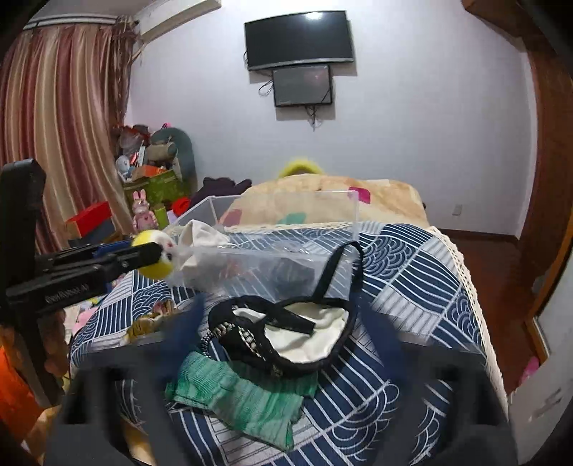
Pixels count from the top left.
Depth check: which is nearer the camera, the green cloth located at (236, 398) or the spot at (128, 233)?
green cloth located at (236, 398)

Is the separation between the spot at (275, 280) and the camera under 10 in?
yes

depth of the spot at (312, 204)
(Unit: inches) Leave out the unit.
13.5

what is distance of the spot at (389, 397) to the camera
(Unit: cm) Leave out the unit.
12.4

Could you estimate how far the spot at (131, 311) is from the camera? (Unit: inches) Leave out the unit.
10.2

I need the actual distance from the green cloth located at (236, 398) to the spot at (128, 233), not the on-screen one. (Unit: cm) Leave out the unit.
195.3

